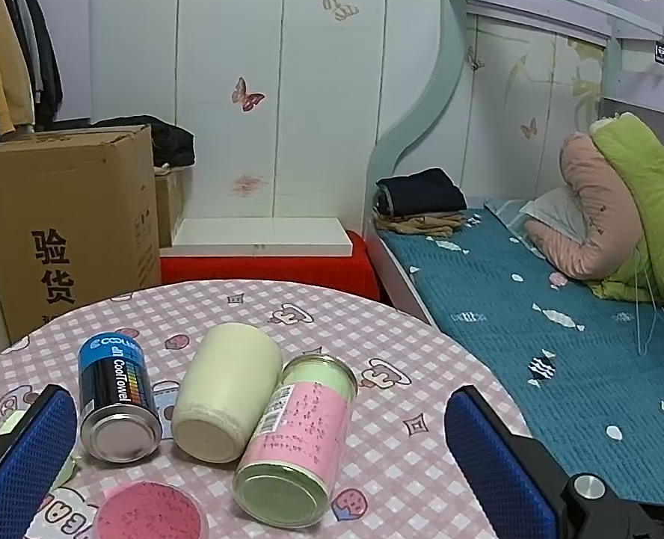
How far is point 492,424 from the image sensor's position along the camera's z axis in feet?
0.31

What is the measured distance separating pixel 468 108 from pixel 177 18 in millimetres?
1208

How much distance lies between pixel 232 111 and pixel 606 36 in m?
1.77

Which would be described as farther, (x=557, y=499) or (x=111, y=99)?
(x=111, y=99)

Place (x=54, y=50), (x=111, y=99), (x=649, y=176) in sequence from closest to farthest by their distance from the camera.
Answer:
(x=649, y=176)
(x=54, y=50)
(x=111, y=99)

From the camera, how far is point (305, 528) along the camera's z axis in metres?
0.29

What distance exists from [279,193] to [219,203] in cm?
24.3

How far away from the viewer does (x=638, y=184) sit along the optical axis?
125.2 centimetres

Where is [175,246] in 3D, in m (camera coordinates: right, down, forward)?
(-0.535, -0.080, 1.522)

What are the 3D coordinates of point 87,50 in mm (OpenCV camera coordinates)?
(-881, -827, 1405)

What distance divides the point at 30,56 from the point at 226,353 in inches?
56.81

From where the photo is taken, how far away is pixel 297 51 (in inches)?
63.07

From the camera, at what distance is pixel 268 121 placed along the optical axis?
1.70 metres

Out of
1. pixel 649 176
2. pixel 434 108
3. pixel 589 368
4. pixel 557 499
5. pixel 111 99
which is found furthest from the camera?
pixel 434 108

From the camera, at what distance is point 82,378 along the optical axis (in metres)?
0.34

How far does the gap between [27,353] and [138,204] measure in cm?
80.5

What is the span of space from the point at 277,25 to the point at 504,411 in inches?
62.22

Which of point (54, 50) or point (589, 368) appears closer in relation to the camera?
point (589, 368)

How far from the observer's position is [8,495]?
0.06 meters

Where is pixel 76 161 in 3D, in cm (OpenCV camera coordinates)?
(-60.1, -26.0, 95.9)

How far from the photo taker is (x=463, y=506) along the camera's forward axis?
318 millimetres

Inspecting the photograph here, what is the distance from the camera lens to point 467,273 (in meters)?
1.40

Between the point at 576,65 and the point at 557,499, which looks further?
the point at 576,65
